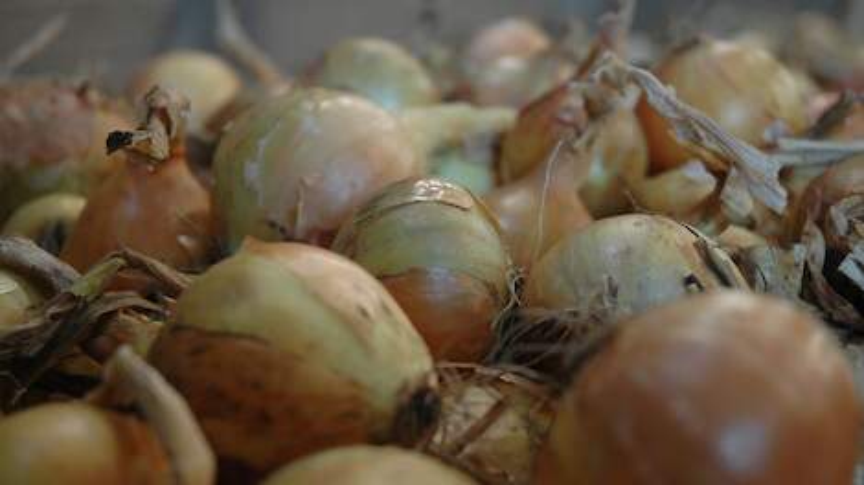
The segment joining the yellow onion at pixel x=295, y=355 and the surface at x=243, y=412 has a length of 2.0 centimeters.
By my estimate, the yellow onion at pixel x=295, y=355 is 44.3 centimeters from the camera.
The distance from the camera to the surface at x=146, y=324 exceeds that to the surface at x=243, y=412 by 7.6 centimeters.
The range from the camera to the surface at x=800, y=394 is 39.0 centimeters.
The surface at x=109, y=417 lies at roughly 43.5 centimeters from the camera.
In the real scene, the surface at x=800, y=394 and the surface at x=146, y=324 are separated by 21.6 centimeters, point to point.
